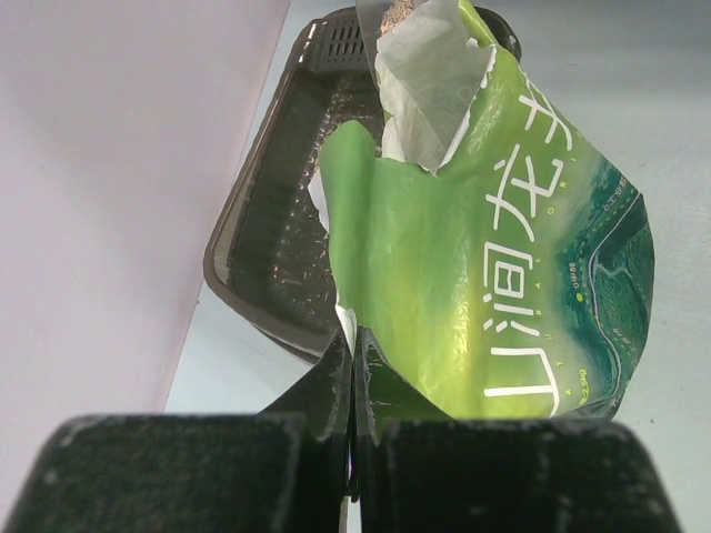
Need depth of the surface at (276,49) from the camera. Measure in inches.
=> The surface at (276,49) sits about 24.6 in away.
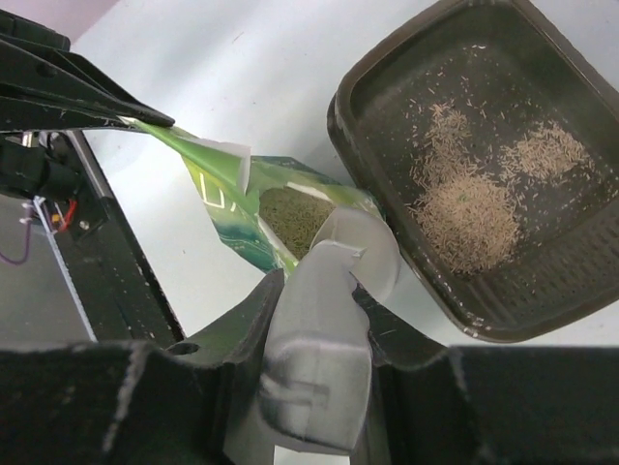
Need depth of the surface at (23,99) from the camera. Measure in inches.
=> The surface at (23,99) sits about 8.3 in away.
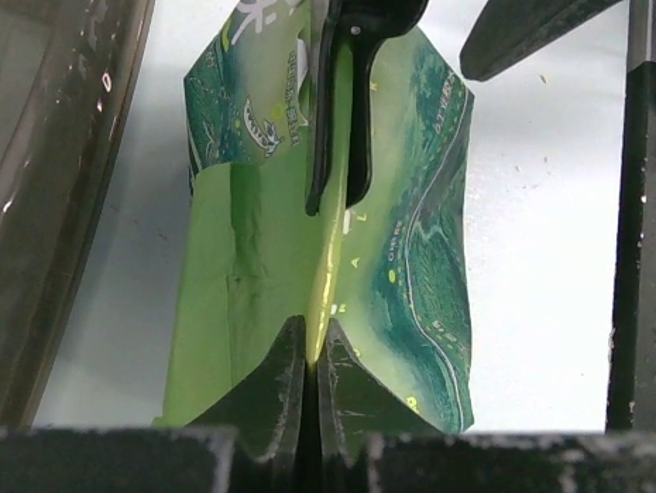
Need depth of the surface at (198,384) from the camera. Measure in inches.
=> The surface at (198,384) sits about 6.3 in away.
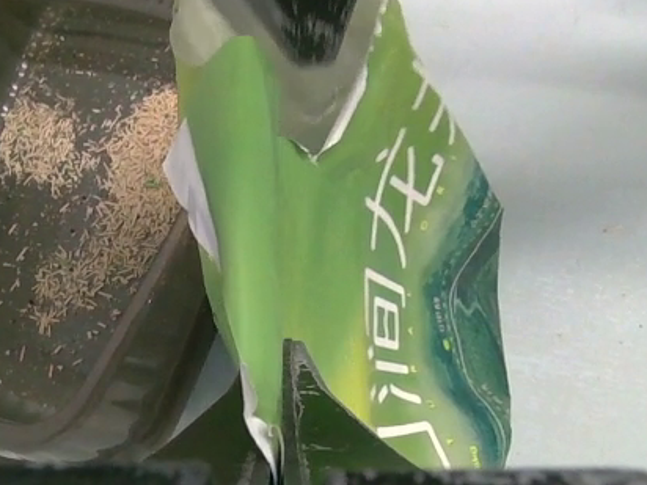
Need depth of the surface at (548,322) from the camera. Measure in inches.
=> The surface at (548,322) sits about 14.7 in away.
